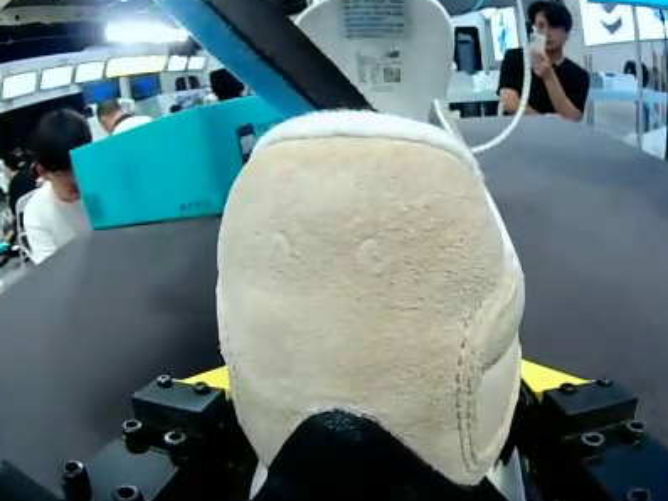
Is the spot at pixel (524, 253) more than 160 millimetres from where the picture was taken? Yes
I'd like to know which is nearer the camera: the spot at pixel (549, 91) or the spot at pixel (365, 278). spot at pixel (365, 278)
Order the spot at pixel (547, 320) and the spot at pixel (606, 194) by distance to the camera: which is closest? spot at pixel (547, 320)
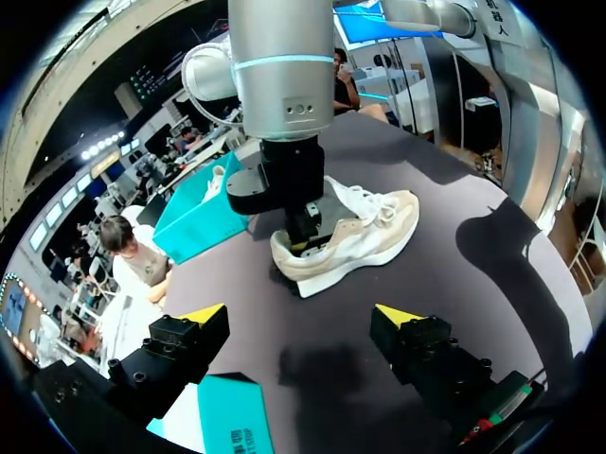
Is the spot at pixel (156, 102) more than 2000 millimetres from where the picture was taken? Yes
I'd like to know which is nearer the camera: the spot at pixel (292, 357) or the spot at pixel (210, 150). spot at pixel (292, 357)
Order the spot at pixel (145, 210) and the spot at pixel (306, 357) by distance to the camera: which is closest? spot at pixel (306, 357)
